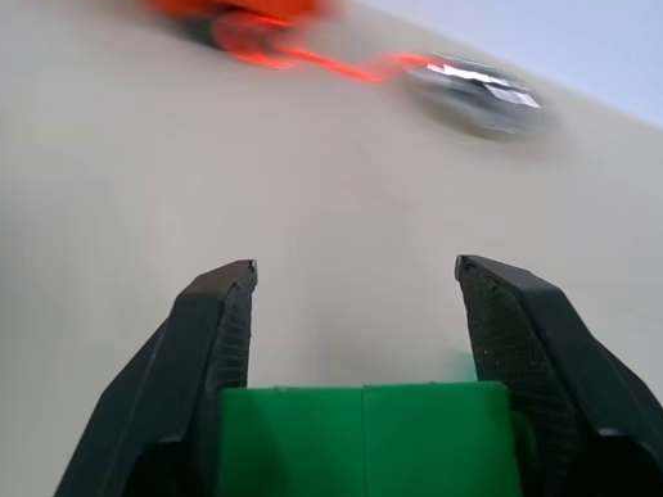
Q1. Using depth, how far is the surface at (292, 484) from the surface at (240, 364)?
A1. About 1.0 in

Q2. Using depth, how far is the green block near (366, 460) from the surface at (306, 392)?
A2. About 0.5 in

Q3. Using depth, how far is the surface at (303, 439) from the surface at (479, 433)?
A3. About 0.9 in

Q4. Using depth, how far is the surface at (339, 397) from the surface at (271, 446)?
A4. About 0.4 in

